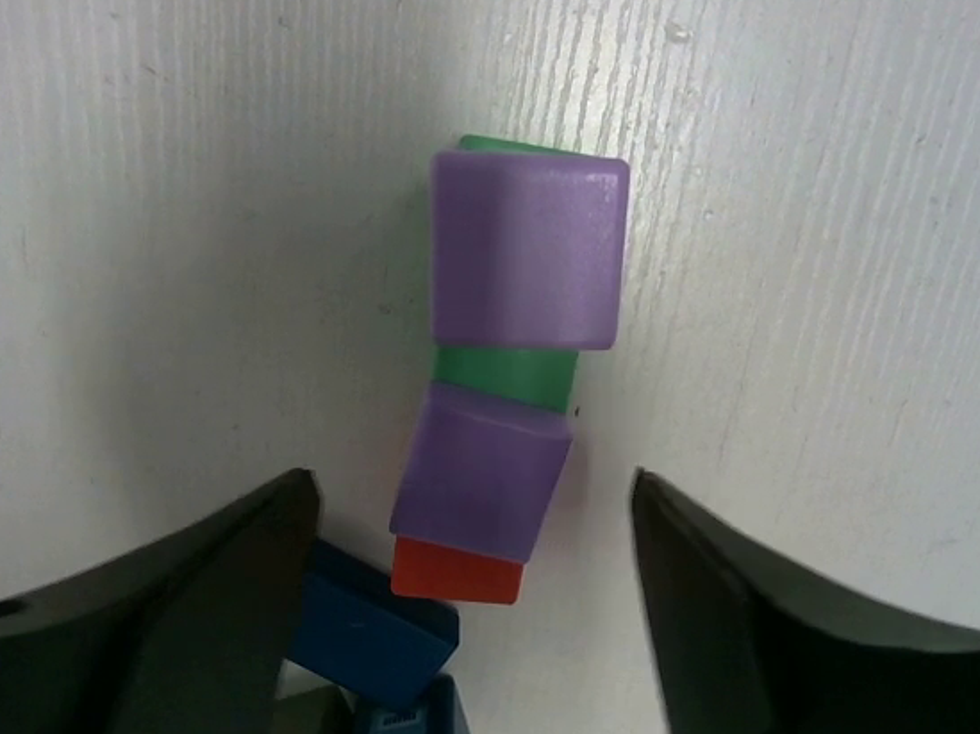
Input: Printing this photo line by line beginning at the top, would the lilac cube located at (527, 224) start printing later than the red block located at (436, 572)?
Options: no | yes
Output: no
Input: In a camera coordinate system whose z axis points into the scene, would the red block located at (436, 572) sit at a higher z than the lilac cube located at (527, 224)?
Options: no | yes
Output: yes
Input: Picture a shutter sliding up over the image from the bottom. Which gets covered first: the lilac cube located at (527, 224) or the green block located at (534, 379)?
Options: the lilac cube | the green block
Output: the green block
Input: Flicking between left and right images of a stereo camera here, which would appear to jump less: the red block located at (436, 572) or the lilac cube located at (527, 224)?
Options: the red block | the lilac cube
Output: the red block
